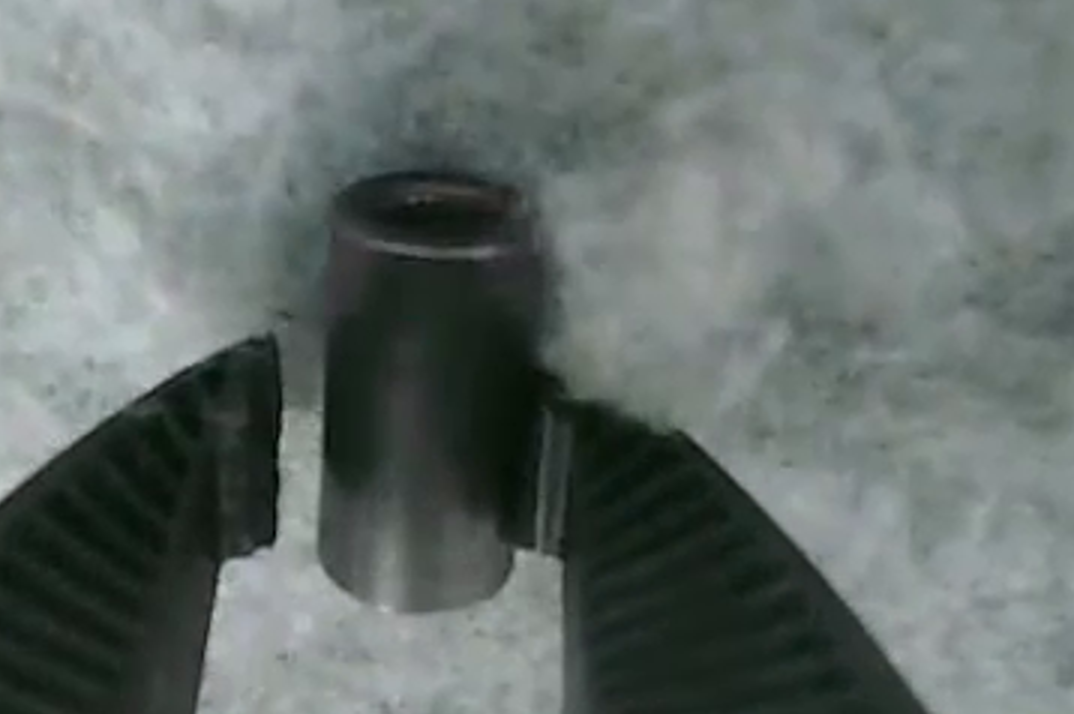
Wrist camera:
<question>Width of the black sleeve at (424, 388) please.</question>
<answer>0.022 metres</answer>
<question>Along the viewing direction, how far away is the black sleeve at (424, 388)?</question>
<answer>0.112 metres</answer>
